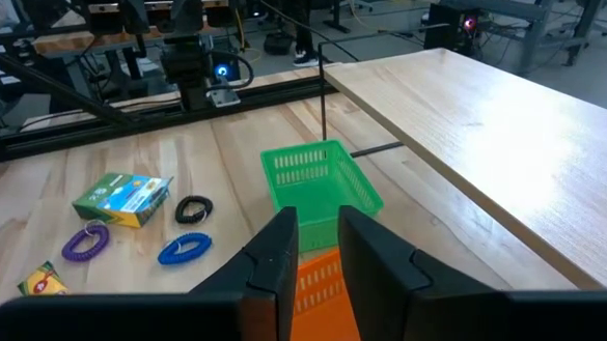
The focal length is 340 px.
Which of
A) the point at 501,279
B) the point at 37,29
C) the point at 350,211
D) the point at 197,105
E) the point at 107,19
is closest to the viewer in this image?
the point at 350,211

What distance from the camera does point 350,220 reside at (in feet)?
0.310

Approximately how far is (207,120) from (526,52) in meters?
3.157

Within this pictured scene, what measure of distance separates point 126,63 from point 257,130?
2.541m

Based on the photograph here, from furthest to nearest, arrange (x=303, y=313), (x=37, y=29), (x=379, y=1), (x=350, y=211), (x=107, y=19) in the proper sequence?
1. (x=379, y=1)
2. (x=37, y=29)
3. (x=107, y=19)
4. (x=303, y=313)
5. (x=350, y=211)

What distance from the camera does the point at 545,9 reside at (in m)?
2.658

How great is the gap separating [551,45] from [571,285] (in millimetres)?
3479

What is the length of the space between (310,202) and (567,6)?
12.765 ft

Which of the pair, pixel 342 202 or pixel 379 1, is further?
pixel 379 1

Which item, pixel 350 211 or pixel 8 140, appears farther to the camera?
pixel 8 140

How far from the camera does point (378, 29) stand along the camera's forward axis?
4141 millimetres

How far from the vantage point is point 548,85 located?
2748 millimetres

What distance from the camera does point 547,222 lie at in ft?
0.690

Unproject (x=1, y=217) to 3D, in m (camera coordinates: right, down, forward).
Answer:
(-0.420, 0.065, 0.451)

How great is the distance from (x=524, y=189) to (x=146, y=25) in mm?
396

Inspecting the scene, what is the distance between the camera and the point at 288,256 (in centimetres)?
7.5

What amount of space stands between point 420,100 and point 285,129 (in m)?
0.309

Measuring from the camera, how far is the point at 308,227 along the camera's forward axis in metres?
0.348

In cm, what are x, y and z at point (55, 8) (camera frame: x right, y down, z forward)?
(-125.7, -82.0, 164.7)

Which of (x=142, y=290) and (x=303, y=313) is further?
(x=142, y=290)

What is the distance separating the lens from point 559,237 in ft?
0.652

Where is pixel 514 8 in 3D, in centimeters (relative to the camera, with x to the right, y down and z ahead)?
(176.4, -135.7, 286.2)

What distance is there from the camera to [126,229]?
0.425 meters
